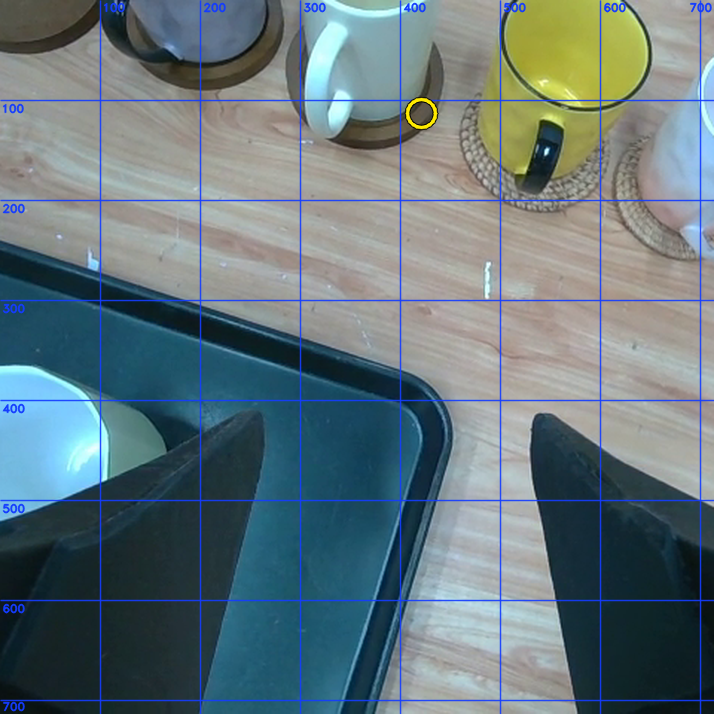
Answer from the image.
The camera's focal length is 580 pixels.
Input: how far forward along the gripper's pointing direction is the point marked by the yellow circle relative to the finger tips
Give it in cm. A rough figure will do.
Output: 30 cm
